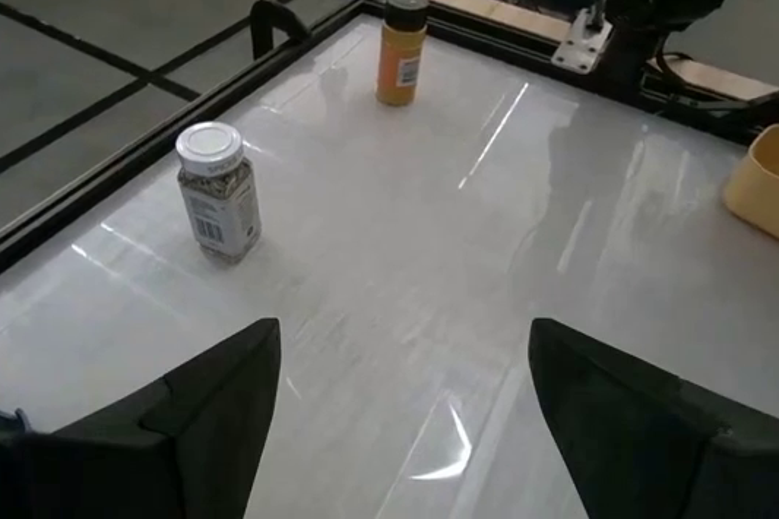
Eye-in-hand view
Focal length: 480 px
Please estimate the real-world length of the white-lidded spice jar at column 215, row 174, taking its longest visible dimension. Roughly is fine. 11 centimeters
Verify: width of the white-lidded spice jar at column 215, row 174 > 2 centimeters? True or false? true
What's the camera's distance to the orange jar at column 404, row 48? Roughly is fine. 50 centimeters
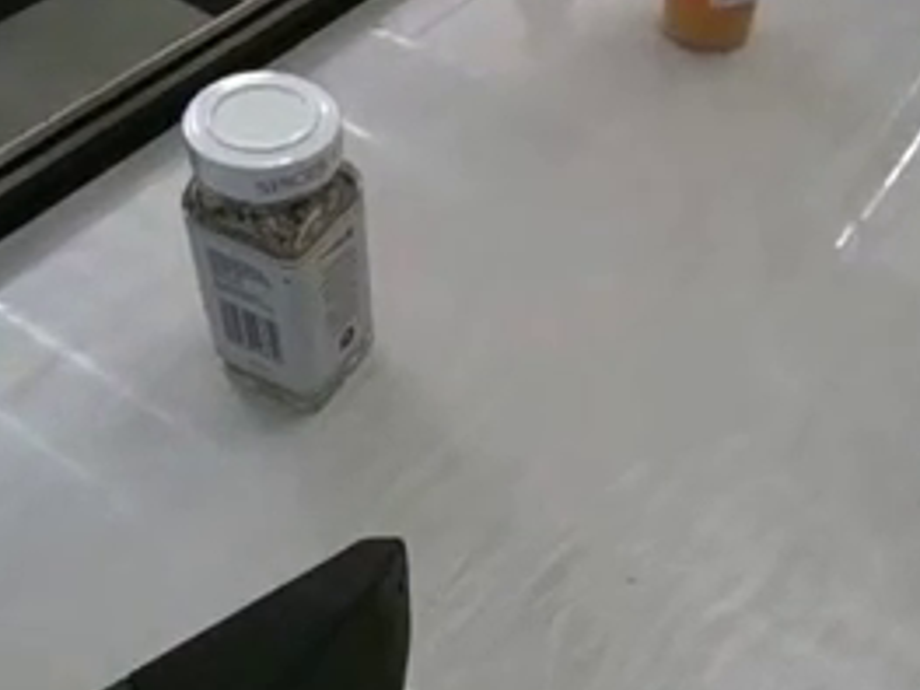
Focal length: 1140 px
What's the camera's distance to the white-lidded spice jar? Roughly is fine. 32 centimeters
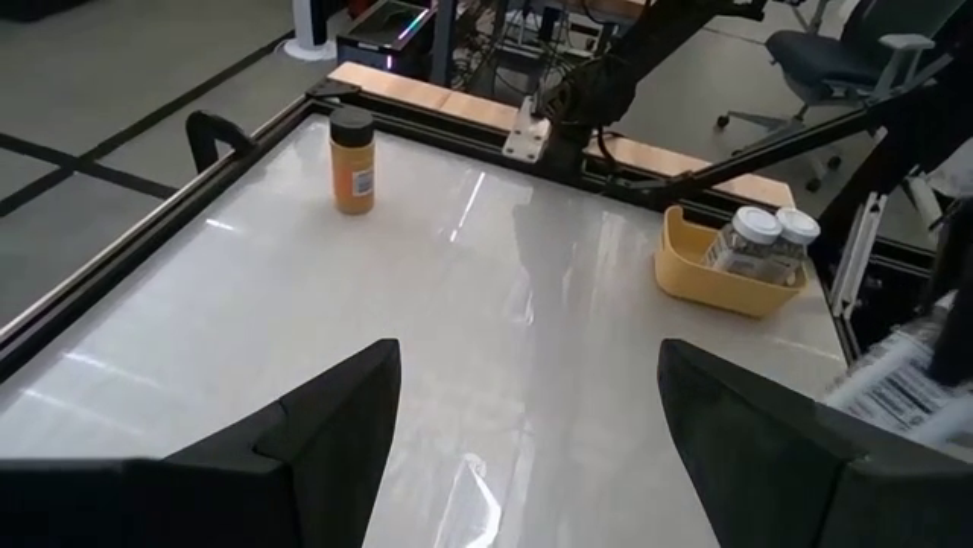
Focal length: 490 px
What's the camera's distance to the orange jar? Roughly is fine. 51 centimeters
